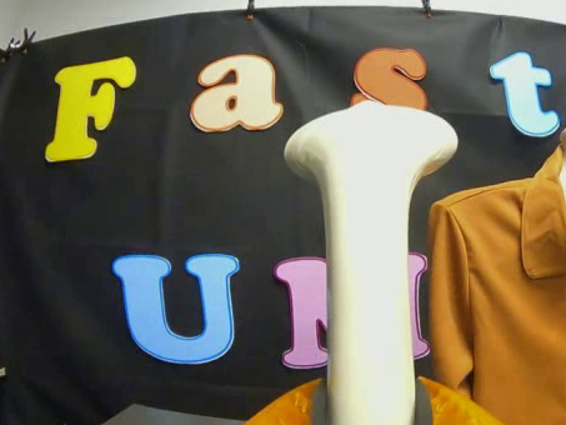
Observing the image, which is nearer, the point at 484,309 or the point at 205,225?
the point at 484,309

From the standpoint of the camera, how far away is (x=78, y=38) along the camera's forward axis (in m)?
1.066

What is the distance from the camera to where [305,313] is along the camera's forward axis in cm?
94.8

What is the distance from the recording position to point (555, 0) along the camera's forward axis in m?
1.015

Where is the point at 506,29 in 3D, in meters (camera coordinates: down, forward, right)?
(-0.655, 0.998, 0.654)

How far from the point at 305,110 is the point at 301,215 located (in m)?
0.305

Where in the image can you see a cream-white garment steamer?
[367,286]

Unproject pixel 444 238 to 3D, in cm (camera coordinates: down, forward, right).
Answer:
(3.4, 43.7, 18.1)

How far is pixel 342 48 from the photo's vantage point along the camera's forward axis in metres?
1.012

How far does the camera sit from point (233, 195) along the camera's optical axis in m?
0.990

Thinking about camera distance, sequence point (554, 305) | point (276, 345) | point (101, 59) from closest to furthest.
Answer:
point (554, 305), point (276, 345), point (101, 59)

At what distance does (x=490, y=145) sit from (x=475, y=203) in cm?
64.4

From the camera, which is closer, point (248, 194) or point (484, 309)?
point (484, 309)

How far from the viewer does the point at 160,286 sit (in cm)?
97.4

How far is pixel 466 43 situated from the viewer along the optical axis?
99.5cm

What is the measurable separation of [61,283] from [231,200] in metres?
0.550

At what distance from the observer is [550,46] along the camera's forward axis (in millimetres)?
983

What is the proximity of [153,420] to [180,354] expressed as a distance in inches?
14.47
